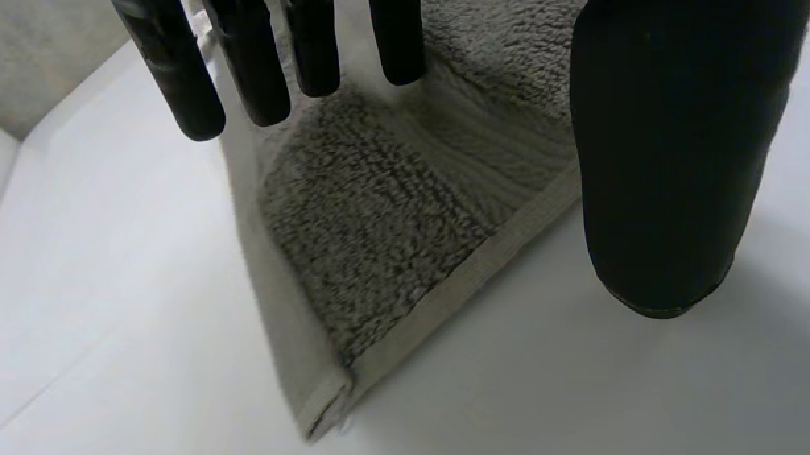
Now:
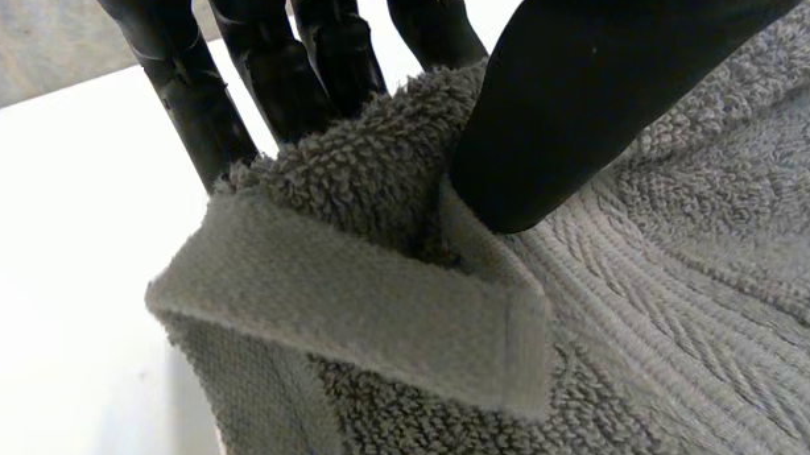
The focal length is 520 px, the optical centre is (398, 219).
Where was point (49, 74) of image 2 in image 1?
[76, 67]
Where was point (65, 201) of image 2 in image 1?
[127, 115]
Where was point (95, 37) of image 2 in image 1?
[95, 24]
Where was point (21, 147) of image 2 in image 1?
[82, 113]
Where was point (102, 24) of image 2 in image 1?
[96, 11]
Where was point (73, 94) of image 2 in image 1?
[99, 73]
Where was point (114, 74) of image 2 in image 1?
[122, 48]
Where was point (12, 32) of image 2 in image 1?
[37, 42]
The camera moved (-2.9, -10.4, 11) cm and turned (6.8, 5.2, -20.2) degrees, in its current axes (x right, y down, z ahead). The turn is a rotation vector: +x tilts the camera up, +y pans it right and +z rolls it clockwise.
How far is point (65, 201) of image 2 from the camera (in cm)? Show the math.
In image 1: (127, 115)
Lens distortion: small
With the camera's turn undone = (127, 115) rotated by (-6.8, -5.2, 20.2) degrees = (118, 77)
Parallax in y = 77 - 201 = -124 px
Pixels from centre = 77 - 219 = -142 px
Depth = (focal length × move down - pixels from centre × move ahead) / parallax = (520 × (-10.4) - (-142) × 11) / (-124) = (-5408 - (-1562)) / (-124) = -3846 / (-124) = 31.0 cm
